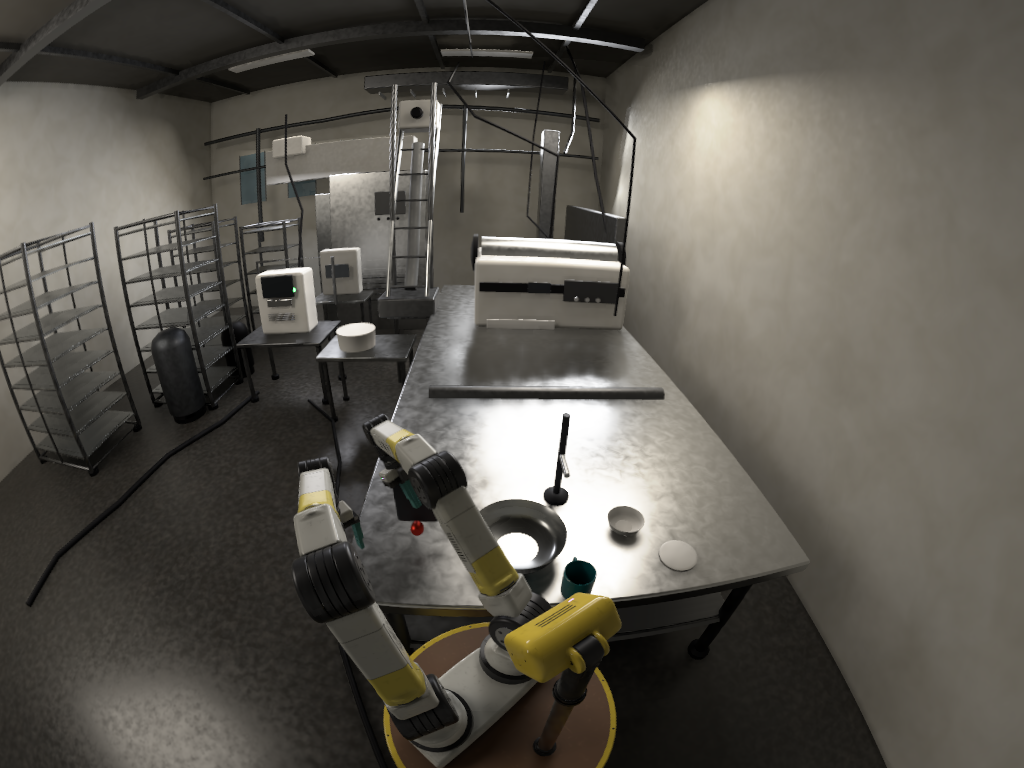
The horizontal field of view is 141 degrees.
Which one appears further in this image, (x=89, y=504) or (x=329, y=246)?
(x=329, y=246)

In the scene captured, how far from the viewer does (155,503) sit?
2306 millimetres

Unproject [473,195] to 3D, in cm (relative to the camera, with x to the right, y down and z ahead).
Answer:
(-64.2, -314.2, 644.9)

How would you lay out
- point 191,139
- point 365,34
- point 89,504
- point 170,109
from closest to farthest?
point 89,504 < point 365,34 < point 170,109 < point 191,139

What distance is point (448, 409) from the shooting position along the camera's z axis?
215.4cm

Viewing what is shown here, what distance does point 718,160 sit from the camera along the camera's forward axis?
113.66 inches

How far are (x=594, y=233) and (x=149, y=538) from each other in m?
5.093

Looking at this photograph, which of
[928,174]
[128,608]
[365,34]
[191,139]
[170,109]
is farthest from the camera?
[191,139]

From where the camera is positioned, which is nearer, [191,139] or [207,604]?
[207,604]

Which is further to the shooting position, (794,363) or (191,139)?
(191,139)

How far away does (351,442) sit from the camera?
3308mm

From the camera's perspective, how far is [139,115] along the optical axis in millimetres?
3429

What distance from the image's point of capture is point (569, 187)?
6.469 meters

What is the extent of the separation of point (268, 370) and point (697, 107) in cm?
548.2

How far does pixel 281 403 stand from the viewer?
380.0 cm

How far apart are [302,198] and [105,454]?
5.339 m

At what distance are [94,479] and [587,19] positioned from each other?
683.1 centimetres

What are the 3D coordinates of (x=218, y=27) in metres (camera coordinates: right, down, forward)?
(-3.144, -3.819, 2.470)

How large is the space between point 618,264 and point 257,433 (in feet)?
11.519

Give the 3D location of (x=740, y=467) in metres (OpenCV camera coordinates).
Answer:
(1.091, 0.399, 1.758)

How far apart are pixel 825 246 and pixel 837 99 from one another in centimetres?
91.3

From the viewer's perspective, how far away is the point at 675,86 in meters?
3.388

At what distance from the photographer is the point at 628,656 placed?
1733 mm
